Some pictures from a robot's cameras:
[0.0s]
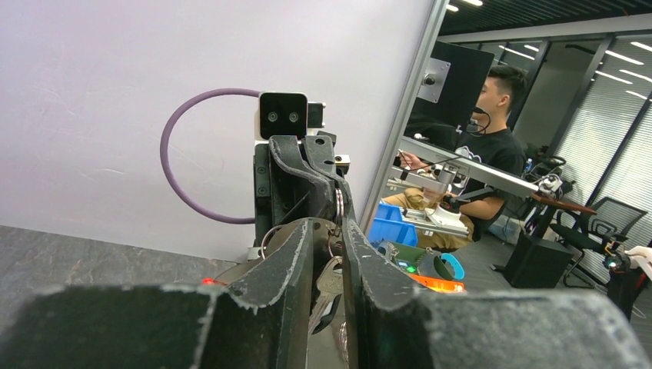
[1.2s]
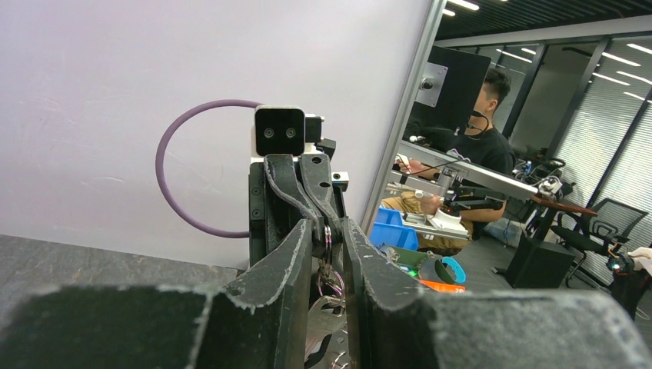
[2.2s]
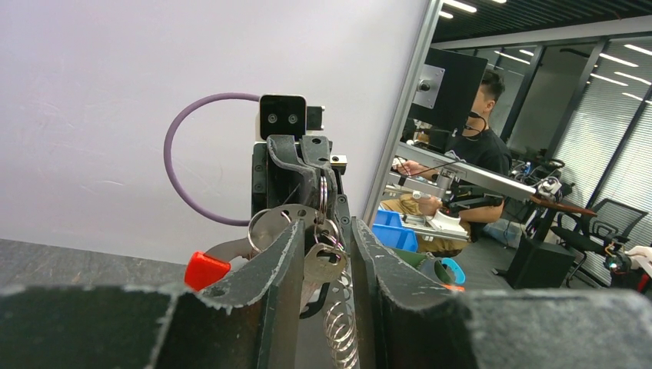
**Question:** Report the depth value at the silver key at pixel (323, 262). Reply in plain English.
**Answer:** The depth of the silver key at pixel (323, 262) is 0.218 m.

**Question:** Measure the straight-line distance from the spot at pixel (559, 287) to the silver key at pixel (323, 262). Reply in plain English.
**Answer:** The Euclidean distance from the spot at pixel (559, 287) to the silver key at pixel (323, 262) measures 3.405 m.

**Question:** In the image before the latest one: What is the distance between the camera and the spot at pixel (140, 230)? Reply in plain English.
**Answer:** Relative to the camera, the spot at pixel (140, 230) sits at a depth of 0.857 m.

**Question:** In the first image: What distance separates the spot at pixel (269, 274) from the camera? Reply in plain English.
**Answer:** The spot at pixel (269, 274) sits 0.085 m from the camera.

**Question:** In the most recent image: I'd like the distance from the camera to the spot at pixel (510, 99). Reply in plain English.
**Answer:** The distance from the camera to the spot at pixel (510, 99) is 4.916 m.

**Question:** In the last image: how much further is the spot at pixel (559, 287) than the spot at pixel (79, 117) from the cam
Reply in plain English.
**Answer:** Relative to the camera, the spot at pixel (559, 287) is deeper than the spot at pixel (79, 117) by 2.102 m.

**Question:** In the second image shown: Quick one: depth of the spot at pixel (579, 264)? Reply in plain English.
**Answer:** Along the camera's viewing axis, the spot at pixel (579, 264) is 3.364 m out.

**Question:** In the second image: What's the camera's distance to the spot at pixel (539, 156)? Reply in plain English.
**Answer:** The spot at pixel (539, 156) is at a depth of 4.304 m.

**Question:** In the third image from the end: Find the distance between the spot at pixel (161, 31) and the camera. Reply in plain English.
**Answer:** The spot at pixel (161, 31) is at a depth of 0.716 m.

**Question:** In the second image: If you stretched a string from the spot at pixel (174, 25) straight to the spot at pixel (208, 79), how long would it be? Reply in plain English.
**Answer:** The Euclidean distance from the spot at pixel (174, 25) to the spot at pixel (208, 79) measures 0.129 m.

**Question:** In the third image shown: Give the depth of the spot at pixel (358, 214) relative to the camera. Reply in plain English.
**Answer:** Relative to the camera, the spot at pixel (358, 214) sits at a depth of 0.931 m.

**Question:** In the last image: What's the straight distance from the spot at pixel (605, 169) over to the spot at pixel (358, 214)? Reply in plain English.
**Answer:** A straight line from the spot at pixel (605, 169) to the spot at pixel (358, 214) would be 4.106 m long.

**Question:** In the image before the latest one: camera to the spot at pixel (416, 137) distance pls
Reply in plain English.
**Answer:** The scene depth at the spot at pixel (416, 137) is 1.019 m.

